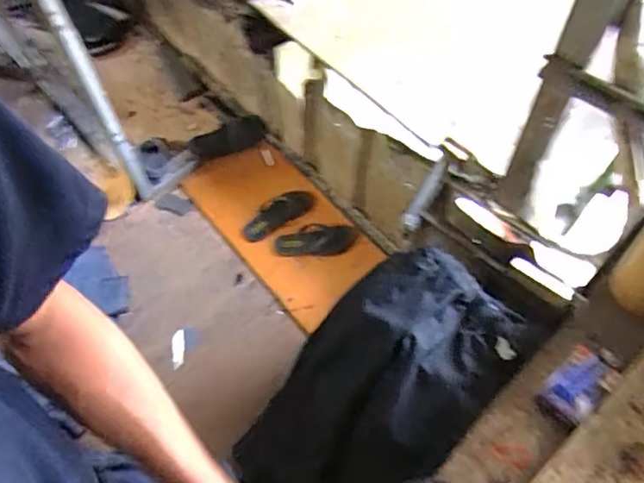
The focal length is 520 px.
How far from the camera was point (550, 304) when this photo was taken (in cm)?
118.1

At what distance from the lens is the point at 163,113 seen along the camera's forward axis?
2417 mm

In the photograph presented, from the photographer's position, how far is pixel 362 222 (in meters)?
1.791

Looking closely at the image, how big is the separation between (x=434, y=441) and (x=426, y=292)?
0.301 metres

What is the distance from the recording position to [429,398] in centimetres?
106.9

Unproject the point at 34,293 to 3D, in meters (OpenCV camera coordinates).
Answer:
(-0.175, 0.032, 0.313)

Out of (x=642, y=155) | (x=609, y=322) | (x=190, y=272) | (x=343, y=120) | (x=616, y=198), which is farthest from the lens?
(x=190, y=272)

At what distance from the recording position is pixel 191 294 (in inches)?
68.45

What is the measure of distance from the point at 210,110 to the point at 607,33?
175.0cm

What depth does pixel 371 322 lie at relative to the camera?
3.771 ft

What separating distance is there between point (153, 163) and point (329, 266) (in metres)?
0.871

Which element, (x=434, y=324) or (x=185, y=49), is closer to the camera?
(x=434, y=324)

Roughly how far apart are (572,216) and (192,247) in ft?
4.014

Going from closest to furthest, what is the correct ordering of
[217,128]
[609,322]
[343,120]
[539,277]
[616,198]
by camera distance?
[609,322]
[616,198]
[539,277]
[343,120]
[217,128]

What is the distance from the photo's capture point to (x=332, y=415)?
3.869 ft

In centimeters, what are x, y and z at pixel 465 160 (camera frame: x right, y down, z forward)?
(36.4, -20.4, 131.8)

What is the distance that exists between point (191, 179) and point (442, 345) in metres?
1.302

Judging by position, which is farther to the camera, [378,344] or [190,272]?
[190,272]

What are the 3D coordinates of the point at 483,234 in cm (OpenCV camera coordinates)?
(40.9, -1.9, 132.3)

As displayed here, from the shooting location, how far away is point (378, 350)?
3.720ft

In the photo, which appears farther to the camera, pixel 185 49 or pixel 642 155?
pixel 185 49

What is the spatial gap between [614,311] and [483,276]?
0.632 metres

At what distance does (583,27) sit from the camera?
2.755 ft
